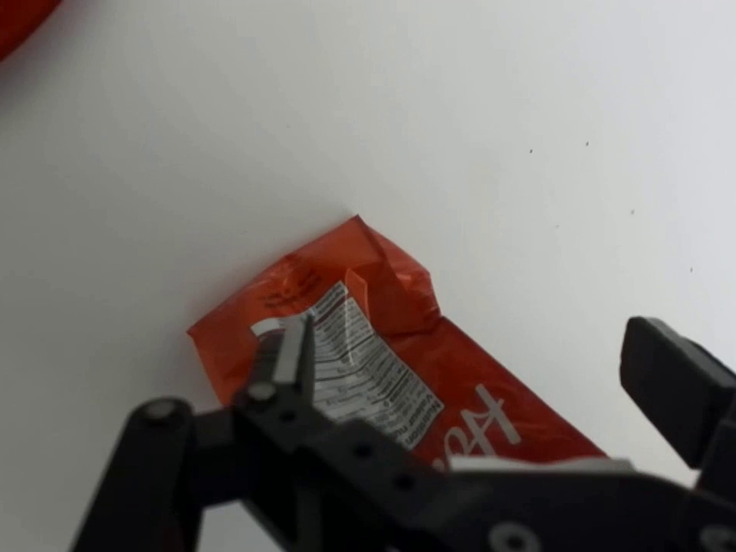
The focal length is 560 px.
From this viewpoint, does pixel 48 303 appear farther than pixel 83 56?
Yes

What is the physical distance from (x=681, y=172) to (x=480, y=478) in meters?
0.295

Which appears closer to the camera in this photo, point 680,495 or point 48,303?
point 680,495

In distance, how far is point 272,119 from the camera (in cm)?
25.7

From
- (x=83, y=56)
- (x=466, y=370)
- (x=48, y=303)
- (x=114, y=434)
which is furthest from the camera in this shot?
(x=114, y=434)

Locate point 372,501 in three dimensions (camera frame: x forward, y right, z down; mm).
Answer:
(82, 1, 33)

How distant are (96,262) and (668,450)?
37.5cm

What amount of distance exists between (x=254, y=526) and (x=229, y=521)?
1.4 centimetres

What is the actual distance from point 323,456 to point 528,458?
111 millimetres

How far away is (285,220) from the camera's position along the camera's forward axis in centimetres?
27.2

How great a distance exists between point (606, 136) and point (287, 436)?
10.55 inches

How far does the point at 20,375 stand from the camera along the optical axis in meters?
0.264

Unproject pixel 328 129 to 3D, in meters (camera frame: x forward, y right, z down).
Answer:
(0.265, -0.019, -0.069)

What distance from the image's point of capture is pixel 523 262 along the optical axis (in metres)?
0.314

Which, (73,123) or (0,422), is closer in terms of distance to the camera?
(73,123)

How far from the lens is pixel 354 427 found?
0.325 ft

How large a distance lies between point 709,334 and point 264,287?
29.1 centimetres

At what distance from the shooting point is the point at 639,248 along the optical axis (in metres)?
0.332

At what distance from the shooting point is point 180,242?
0.865 feet

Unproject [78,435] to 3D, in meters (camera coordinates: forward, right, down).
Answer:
(0.280, -0.145, 0.080)

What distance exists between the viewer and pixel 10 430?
0.889 ft

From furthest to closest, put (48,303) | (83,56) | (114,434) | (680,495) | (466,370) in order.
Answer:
1. (114,434)
2. (48,303)
3. (83,56)
4. (466,370)
5. (680,495)

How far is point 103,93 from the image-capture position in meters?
0.236
